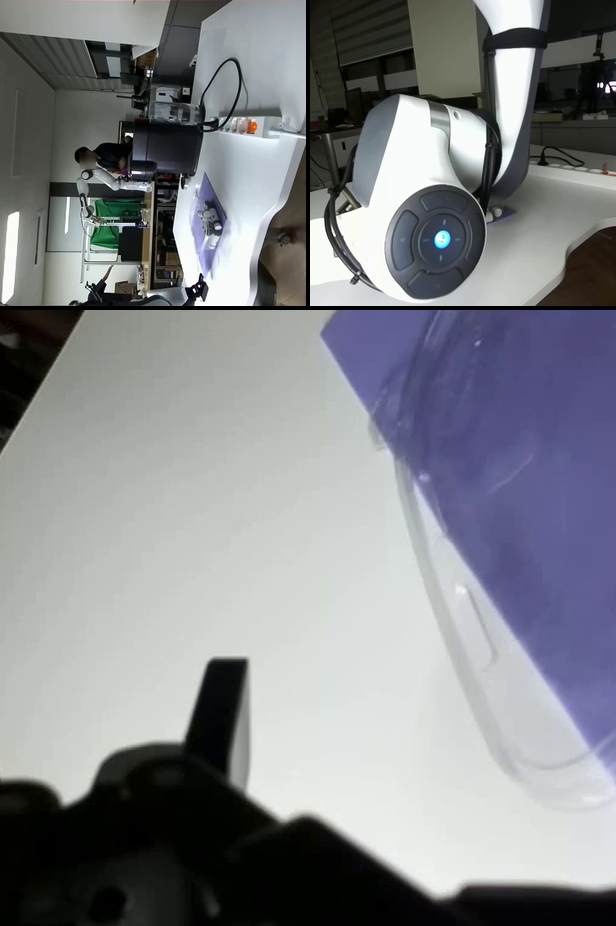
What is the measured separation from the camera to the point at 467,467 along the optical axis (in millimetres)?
275

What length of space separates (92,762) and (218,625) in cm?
10.0

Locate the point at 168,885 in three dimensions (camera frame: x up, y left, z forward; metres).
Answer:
(-0.034, 0.018, 0.115)

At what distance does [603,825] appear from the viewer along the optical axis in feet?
0.664

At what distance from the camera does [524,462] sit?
25.7 cm

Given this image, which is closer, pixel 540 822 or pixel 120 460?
pixel 540 822

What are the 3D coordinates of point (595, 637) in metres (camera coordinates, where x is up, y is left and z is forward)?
(-0.005, -0.071, 0.219)

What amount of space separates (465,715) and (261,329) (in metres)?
0.249

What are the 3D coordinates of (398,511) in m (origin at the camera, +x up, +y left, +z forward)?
(0.036, -0.030, 0.296)

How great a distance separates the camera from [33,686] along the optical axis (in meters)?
0.493

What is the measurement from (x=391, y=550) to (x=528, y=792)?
0.328 ft

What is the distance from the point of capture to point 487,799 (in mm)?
230

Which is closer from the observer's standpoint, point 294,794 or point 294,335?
point 294,794

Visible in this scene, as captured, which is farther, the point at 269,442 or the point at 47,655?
the point at 47,655

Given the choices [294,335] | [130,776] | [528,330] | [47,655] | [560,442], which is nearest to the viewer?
[130,776]

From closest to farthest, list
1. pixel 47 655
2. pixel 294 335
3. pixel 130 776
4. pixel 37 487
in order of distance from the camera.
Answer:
pixel 130 776, pixel 294 335, pixel 47 655, pixel 37 487

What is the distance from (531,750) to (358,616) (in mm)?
87

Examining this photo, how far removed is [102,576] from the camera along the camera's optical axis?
0.469 m

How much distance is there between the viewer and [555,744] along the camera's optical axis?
0.219m

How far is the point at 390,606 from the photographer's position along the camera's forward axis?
0.284m

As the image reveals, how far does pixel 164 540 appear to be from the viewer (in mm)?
426

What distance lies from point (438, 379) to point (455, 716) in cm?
12.1

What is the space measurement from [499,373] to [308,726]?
0.423 ft
